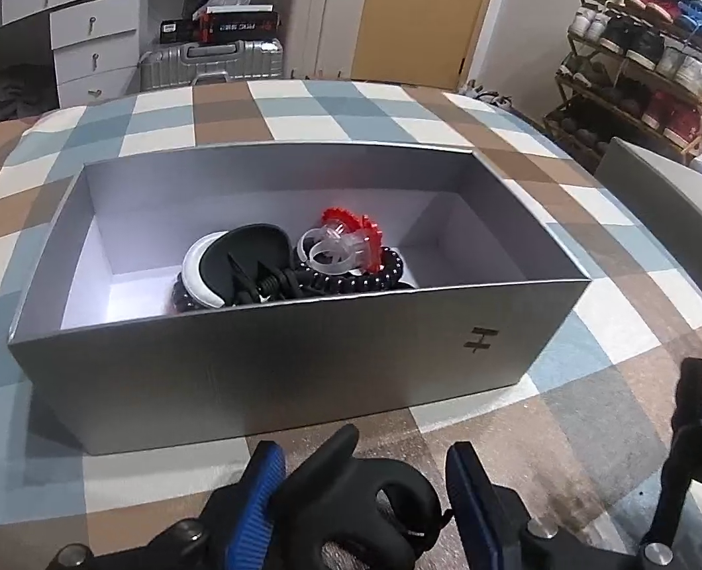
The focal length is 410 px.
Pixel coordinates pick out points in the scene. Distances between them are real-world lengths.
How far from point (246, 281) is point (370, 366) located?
4.7cm

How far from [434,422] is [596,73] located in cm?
169.0

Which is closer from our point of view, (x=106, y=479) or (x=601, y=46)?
(x=106, y=479)

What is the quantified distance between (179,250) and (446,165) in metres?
0.135

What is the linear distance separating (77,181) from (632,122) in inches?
62.67

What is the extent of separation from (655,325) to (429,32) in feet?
7.519

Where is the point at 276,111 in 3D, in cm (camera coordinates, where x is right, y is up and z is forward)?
(-7.2, 17.0, 36.7)

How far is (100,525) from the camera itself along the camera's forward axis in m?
0.099

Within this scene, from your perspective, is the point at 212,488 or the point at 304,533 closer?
the point at 304,533

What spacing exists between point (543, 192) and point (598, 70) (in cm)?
144.7

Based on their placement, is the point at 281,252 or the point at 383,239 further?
the point at 383,239

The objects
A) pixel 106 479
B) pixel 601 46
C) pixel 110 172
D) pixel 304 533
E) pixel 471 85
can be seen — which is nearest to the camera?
pixel 304 533

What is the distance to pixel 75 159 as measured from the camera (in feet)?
0.897

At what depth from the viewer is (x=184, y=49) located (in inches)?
41.83

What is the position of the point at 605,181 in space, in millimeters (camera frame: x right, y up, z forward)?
(323, 148, 443)

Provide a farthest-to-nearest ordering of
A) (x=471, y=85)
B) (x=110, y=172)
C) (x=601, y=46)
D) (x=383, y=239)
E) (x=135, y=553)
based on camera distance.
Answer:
(x=471, y=85)
(x=601, y=46)
(x=383, y=239)
(x=110, y=172)
(x=135, y=553)

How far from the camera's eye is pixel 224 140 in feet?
1.010

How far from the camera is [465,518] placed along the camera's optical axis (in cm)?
8.5

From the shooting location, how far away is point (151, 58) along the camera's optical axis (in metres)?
1.046

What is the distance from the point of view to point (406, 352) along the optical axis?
12.4cm

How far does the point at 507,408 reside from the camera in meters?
0.159

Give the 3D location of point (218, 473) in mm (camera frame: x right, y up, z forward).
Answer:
(-46, -63, 123)

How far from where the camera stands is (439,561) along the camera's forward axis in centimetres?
10.9
